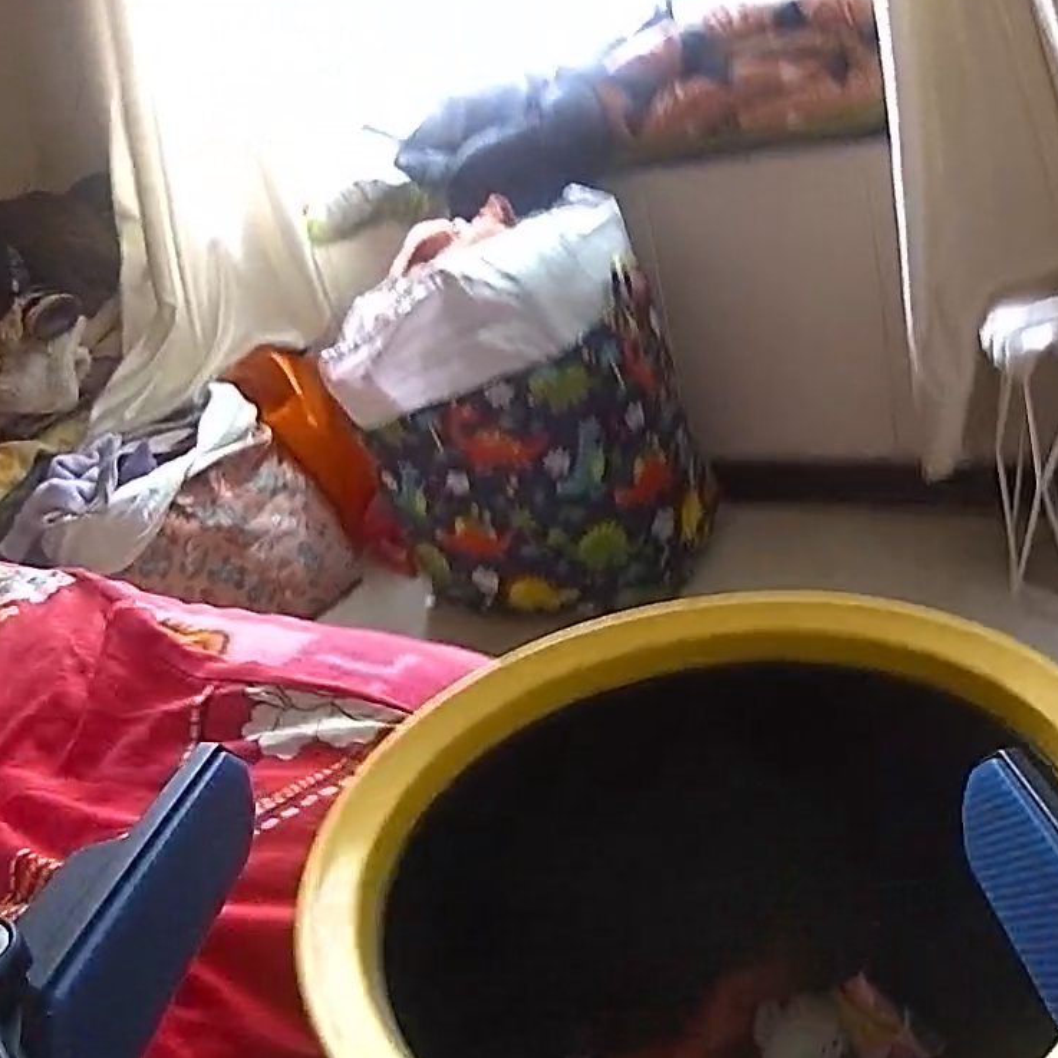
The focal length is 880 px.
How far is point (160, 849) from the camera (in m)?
0.09
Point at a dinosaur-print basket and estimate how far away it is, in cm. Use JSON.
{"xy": [556, 487], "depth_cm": 125.0}
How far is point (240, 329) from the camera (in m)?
1.72
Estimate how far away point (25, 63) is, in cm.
197.8
